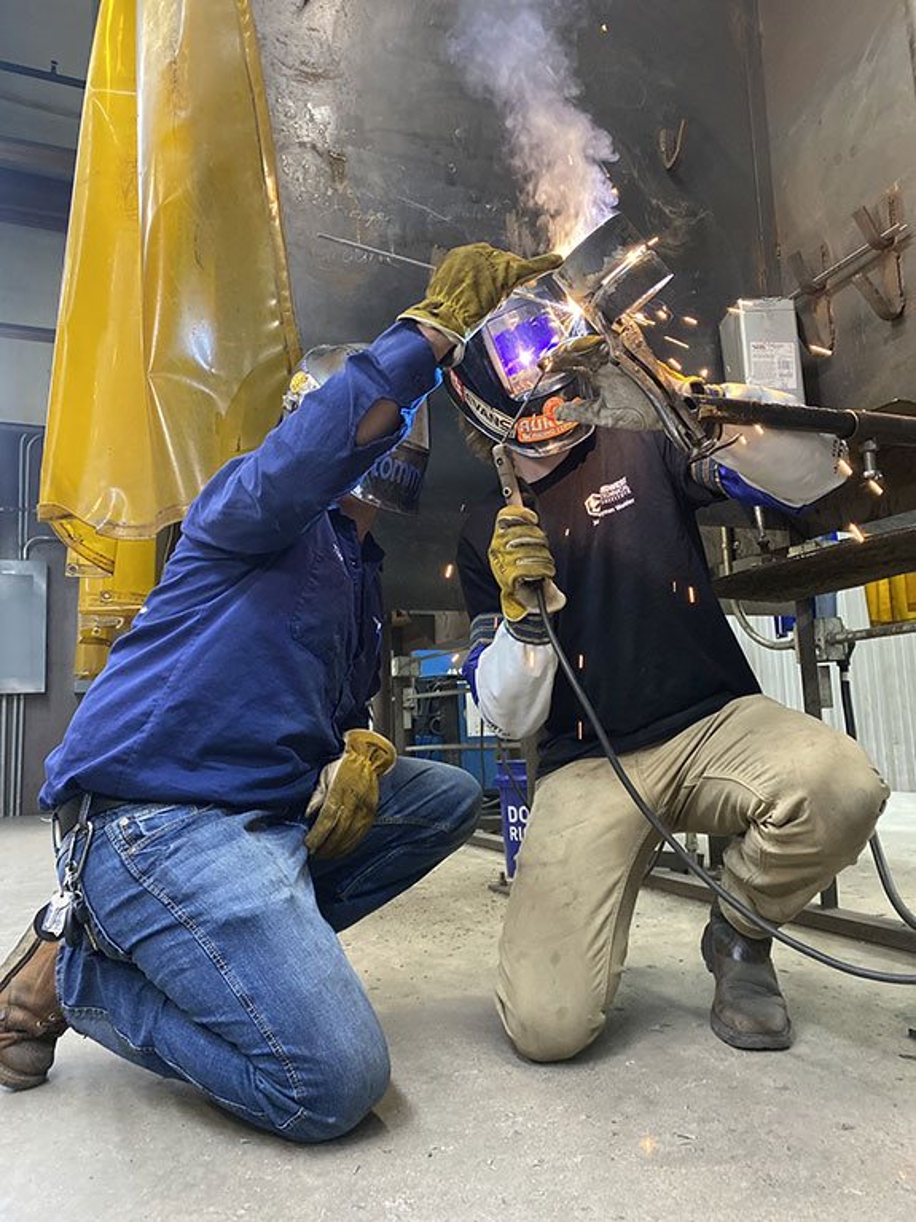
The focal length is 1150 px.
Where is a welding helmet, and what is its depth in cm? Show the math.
Pixel: (520, 375)
Opposite edges: (515, 450), (531, 287)
Span in the image = sqrt((531 - 515)^2 + (450 - 287)^2) = 164 px
Real span: about 29.6 cm
Depth = focal length * real span / span in the image = 1150 * 29.6 / 164 = 207.6 cm
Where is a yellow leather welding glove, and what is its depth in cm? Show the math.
Pixel: (473, 289)
Opposite edges: (400, 317), (561, 255)
Span in the image = sqrt((561 - 400)^2 + (317 - 255)^2) = 173 px
Real span: about 24.8 cm
Depth = focal length * real span / span in the image = 1150 * 24.8 / 173 = 164.9 cm
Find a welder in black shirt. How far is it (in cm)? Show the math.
Pixel: (641, 709)
Opposite edges: (571, 391), (717, 1034)
Span in the image = sqrt((717 - 571)^2 + (1034 - 391)^2) = 659 px
Real span: about 109.6 cm
Depth = focal length * real span / span in the image = 1150 * 109.6 / 659 = 191.3 cm
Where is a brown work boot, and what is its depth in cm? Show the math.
Pixel: (744, 988)
Opposite edges: (714, 905), (767, 1050)
Span in the image = sqrt((767 - 714)^2 + (1050 - 905)^2) = 154 px
Real span: about 23.9 cm
Depth = focal length * real span / span in the image = 1150 * 23.9 / 154 = 178.5 cm
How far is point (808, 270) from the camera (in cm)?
248.2
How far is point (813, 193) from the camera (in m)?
2.48
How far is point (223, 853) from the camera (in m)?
1.57
